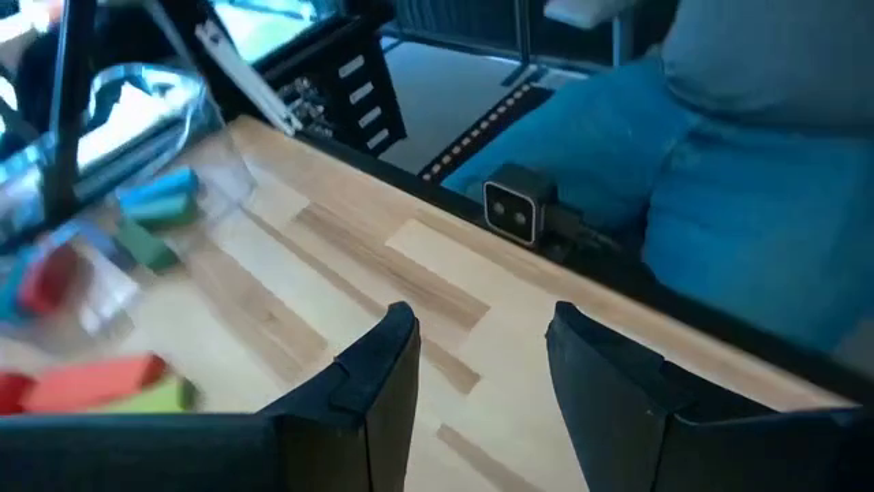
- How distant is the green block seen at [165, 212] from the gripper fingertips? In mm, please. Digits only.
= 424
